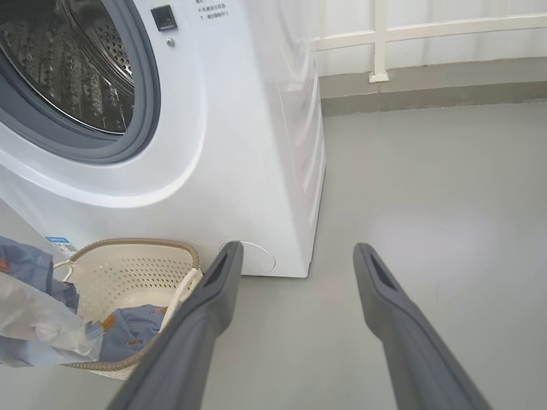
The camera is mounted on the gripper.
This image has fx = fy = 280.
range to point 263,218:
17 inches
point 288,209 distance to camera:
16 inches
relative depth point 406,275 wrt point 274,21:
7 inches
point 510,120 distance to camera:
31 inches
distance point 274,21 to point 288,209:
9 inches
